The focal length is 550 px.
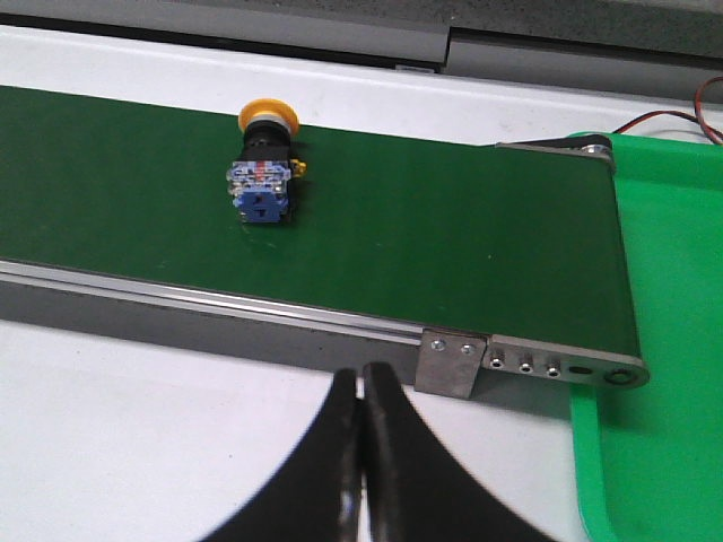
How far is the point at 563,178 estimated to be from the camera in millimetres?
359

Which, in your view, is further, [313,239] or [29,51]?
[29,51]

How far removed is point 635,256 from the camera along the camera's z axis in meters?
0.405

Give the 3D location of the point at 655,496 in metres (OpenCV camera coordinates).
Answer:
(0.161, 0.129, 0.304)

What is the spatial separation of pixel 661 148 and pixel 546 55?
143 mm

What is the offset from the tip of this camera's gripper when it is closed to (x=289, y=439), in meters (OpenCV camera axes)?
(-0.043, 0.074, 0.208)

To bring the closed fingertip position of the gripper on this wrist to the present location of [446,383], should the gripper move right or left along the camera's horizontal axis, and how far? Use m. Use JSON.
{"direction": "right", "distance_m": 0.049}

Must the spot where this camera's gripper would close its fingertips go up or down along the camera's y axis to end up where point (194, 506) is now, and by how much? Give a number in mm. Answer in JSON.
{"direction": "down", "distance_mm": 101}

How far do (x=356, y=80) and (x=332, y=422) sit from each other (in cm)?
48.8

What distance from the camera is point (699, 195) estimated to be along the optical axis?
0.442 metres

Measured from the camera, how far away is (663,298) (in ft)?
1.256

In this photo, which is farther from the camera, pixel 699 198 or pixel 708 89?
pixel 708 89

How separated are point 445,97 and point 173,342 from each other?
1.078ft

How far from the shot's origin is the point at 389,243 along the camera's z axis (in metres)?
0.325

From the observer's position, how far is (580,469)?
0.944 ft

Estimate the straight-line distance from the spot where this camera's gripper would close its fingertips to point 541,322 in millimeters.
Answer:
198

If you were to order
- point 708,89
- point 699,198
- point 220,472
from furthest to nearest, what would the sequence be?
point 708,89 > point 699,198 > point 220,472

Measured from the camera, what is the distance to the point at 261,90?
0.526 meters

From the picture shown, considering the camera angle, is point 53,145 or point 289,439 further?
point 53,145

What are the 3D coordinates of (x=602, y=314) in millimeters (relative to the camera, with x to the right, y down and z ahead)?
(129, 30, 295)

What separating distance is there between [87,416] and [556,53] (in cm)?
47.5

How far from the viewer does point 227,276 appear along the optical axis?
0.309 metres

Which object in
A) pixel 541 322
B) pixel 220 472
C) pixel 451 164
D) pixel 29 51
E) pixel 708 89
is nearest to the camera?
pixel 541 322

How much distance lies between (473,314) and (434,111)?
27.0 centimetres

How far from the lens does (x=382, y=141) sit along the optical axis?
380 mm

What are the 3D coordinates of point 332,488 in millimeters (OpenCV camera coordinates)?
(-3, 29, 71)

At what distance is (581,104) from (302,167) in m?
0.306
